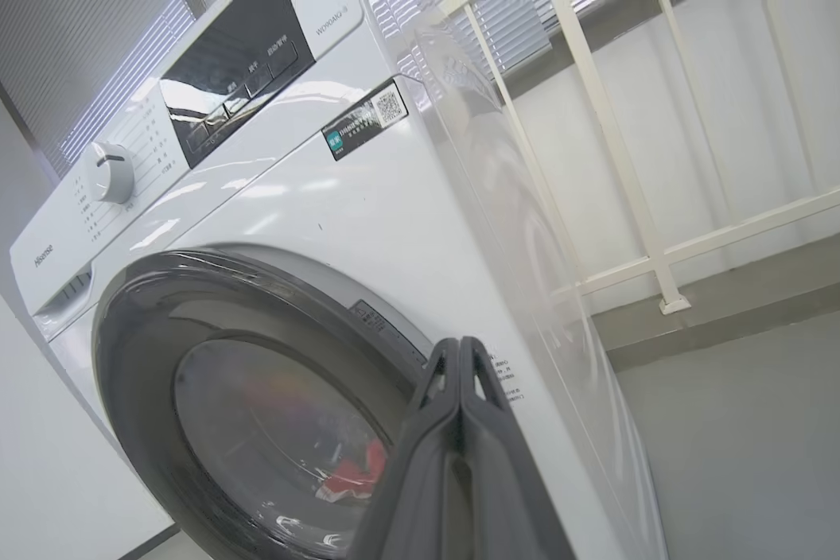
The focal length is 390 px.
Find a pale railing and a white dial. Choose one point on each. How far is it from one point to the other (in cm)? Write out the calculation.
Pale railing: at (655, 239), depth ≈ 99.0 cm
White dial: at (110, 170), depth ≈ 33.6 cm
Gap in the image plane ≈ 82.9 cm
Depth gap = 99.0 - 33.6 = 65.4 cm
Straight-line distance = √(gap in the image plane² + depth gap²) = √(82.9² + 65.4²) = 105.6 cm
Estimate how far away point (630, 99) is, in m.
0.94
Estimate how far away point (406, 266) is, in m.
0.30
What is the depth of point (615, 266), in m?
1.07
